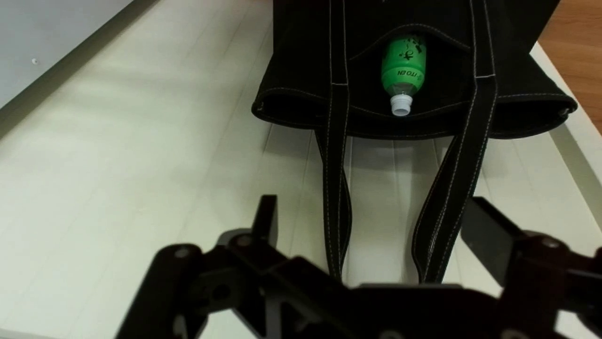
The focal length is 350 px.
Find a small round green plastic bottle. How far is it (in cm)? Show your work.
Pixel: (404, 66)
Endpoints: (401, 116), (404, 35)
Size in the image = √((404 − 401)² + (116 − 35)²) = 81 px
Physical size ≈ 12.0 cm
Distance = focal length × physical size ÷ size in the image = 350 × 12.0 ÷ 81 = 51.9 cm
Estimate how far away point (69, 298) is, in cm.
45.2
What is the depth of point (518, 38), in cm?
54.5
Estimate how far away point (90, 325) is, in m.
0.432
